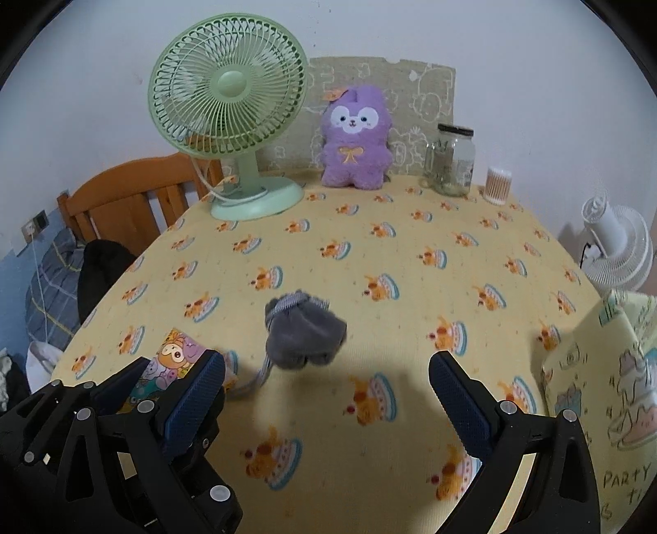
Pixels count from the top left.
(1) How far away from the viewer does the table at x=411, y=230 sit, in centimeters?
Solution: 32.8 cm
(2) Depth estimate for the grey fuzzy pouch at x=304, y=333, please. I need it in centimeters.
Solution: 16.6 cm
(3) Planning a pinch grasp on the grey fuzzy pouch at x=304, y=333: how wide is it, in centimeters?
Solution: 5.6 cm
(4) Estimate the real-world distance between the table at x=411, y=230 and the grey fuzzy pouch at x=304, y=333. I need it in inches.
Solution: 9.2 in
